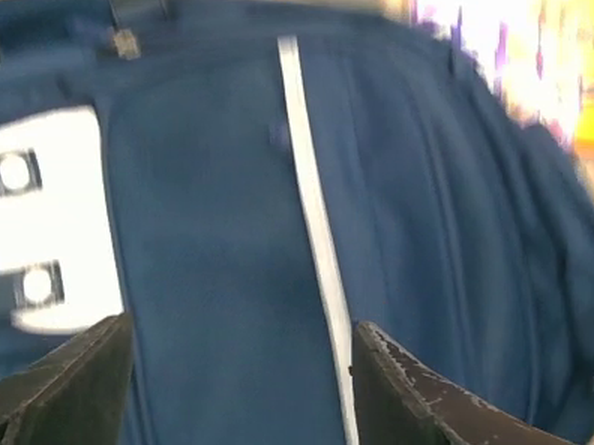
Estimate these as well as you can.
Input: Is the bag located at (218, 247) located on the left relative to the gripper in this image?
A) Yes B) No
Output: A
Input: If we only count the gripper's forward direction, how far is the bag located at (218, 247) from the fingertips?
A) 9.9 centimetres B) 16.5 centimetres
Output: A
